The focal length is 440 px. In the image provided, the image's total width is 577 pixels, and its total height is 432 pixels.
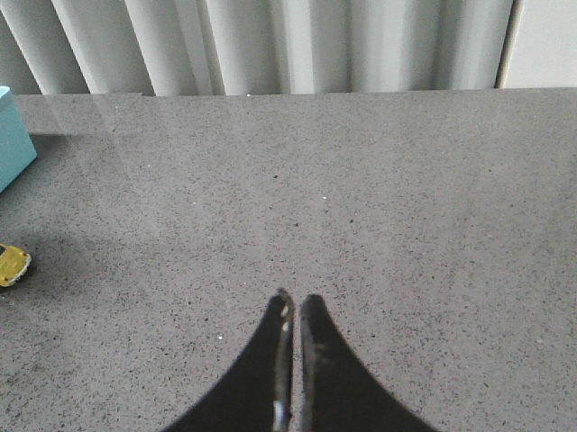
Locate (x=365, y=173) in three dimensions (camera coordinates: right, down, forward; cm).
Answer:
(8.9, -4.0, 53.4)

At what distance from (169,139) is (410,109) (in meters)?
0.345

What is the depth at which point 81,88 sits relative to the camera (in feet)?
2.594

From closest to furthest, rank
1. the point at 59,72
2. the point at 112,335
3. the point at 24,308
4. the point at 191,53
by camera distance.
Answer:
the point at 112,335, the point at 24,308, the point at 191,53, the point at 59,72

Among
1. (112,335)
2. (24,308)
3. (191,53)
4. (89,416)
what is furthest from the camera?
(191,53)

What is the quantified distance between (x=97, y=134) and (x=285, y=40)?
12.23 inches

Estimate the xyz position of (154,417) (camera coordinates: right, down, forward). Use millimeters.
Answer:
(-105, 161, 339)

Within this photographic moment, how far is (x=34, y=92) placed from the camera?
2.602 ft

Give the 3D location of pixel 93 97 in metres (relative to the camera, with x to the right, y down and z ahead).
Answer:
(-0.335, -0.184, 0.751)

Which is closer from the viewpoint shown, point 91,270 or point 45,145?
point 91,270

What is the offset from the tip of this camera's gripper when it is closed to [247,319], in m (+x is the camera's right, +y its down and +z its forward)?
(-0.040, 0.070, 0.278)

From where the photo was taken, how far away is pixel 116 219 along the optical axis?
514mm

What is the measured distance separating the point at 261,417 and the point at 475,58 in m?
0.664

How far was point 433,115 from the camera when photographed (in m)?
0.610

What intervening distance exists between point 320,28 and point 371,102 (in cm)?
12.8

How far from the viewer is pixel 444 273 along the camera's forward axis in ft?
1.353

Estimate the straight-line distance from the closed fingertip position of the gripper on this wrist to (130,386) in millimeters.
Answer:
298

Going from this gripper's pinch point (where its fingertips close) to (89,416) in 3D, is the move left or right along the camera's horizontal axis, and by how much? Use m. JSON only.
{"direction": "left", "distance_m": 0.157}

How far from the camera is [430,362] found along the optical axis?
1.147 feet

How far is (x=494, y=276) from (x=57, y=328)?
0.402m

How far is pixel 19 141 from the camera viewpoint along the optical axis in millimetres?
593

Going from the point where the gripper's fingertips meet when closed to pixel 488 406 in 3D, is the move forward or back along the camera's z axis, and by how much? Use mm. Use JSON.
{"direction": "forward", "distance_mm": 203}

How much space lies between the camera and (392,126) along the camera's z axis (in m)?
0.602

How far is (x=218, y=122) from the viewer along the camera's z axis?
653mm

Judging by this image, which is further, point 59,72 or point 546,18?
point 59,72

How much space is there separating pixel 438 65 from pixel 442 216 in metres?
0.300

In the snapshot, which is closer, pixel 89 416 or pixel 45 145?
pixel 89 416
